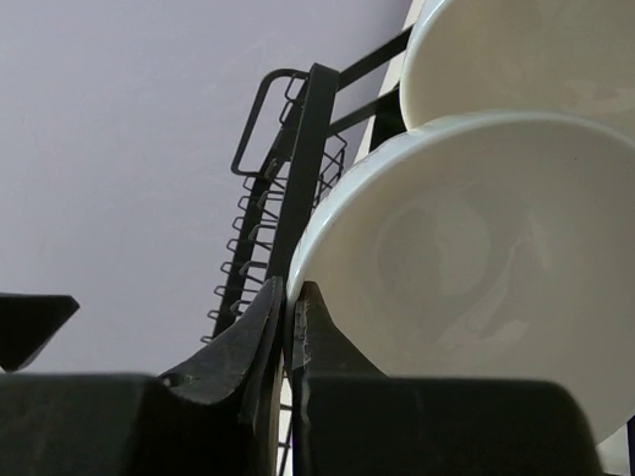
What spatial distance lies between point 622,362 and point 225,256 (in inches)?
22.79

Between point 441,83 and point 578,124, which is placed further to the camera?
point 441,83

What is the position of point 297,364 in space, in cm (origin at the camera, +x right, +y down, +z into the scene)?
(-0.3, 2.2, 8.5)

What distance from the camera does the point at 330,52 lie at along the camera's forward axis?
63.9 cm

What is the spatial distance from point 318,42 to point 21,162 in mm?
415

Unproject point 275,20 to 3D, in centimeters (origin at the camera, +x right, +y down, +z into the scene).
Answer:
(-5.4, -28.2, 61.7)

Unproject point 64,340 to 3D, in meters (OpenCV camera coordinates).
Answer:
(-0.357, 0.145, 0.670)

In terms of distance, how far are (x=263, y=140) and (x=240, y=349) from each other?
1.915ft

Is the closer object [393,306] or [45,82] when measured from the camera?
[393,306]

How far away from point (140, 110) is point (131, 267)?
21.2 centimetres

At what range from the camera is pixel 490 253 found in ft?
0.54

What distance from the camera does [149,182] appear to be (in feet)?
2.10

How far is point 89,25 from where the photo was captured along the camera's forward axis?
581 mm

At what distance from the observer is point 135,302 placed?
0.67m

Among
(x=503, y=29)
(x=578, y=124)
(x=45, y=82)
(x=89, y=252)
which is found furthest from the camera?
(x=89, y=252)

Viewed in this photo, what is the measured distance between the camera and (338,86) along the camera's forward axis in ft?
1.01

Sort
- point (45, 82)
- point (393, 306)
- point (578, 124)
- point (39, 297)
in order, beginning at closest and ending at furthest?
point (578, 124)
point (393, 306)
point (39, 297)
point (45, 82)

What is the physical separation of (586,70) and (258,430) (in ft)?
0.51

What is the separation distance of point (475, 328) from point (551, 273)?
0.102 ft

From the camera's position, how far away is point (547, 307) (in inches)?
6.31

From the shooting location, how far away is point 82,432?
0.03m

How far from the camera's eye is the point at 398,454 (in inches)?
1.21

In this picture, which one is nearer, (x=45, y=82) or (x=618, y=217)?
(x=618, y=217)
